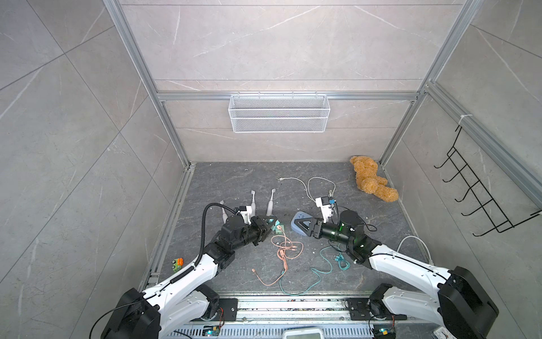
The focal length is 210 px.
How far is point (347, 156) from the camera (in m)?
1.235
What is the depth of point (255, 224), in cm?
70.1
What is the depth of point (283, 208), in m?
1.032
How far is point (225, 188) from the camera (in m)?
1.115
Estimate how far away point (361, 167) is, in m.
1.050
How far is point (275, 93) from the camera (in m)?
0.906
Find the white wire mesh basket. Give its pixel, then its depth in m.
(245, 108), 0.939 m
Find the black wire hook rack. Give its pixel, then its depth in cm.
(500, 222), 59.4 cm
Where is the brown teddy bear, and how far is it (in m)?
(366, 169), 1.085 m
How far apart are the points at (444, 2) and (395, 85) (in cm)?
28.6
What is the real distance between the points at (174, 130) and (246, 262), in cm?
75.7
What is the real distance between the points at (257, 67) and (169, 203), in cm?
80.9
